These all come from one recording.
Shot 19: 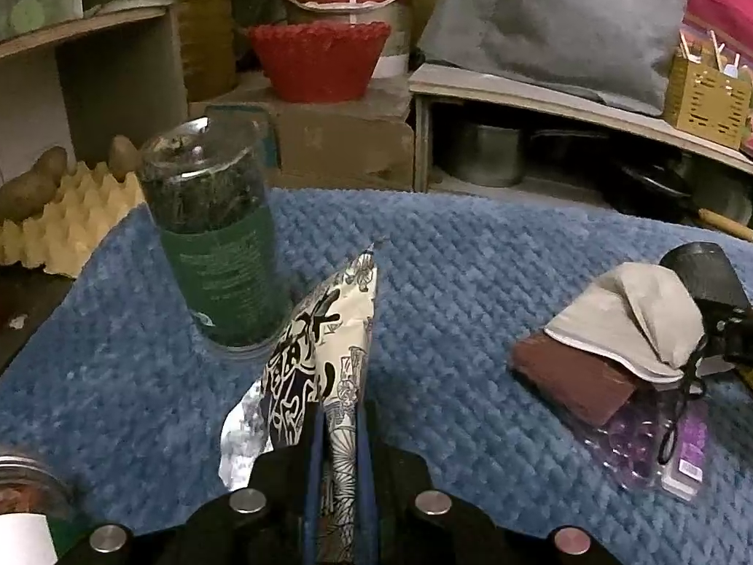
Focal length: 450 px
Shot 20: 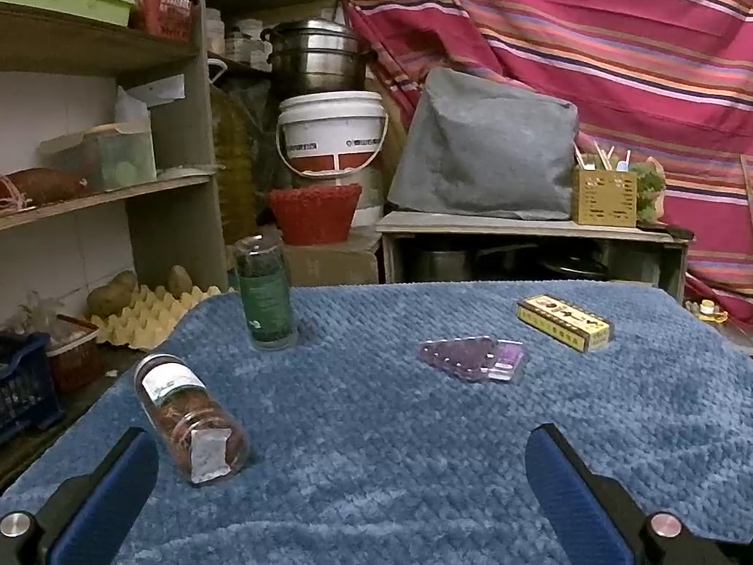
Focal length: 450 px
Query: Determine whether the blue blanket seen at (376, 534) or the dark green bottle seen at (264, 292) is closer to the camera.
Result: blue blanket
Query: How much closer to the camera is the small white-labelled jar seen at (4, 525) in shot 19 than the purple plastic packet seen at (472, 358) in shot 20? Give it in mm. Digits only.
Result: 323
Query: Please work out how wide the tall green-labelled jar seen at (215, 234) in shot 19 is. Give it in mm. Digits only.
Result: 52
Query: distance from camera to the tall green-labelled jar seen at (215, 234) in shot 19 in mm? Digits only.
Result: 184
